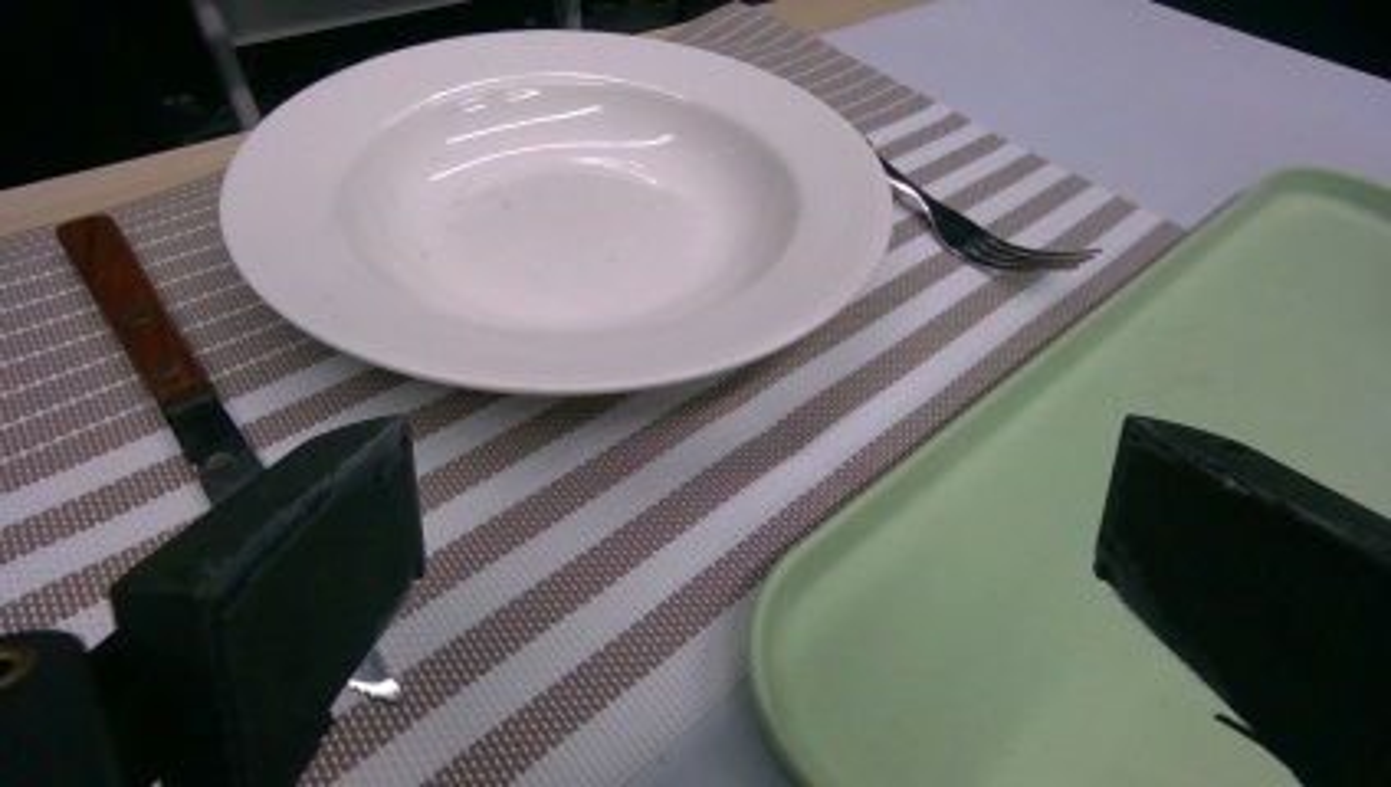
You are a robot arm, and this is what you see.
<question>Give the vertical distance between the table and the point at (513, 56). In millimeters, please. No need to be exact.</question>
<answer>26</answer>
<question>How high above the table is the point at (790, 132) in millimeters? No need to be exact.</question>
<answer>25</answer>
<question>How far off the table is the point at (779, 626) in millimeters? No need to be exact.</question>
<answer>0</answer>
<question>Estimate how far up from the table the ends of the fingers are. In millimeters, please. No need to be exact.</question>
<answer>64</answer>
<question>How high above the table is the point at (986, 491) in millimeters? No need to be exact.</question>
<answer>0</answer>
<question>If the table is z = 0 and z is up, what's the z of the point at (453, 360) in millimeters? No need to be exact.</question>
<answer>25</answer>
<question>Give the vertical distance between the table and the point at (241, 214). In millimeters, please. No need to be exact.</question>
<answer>26</answer>
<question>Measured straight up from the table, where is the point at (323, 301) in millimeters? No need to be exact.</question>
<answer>24</answer>
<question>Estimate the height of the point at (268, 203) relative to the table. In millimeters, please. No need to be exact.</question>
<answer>24</answer>
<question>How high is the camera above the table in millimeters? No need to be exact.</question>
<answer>150</answer>
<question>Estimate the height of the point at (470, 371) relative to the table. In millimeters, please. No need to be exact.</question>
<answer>26</answer>
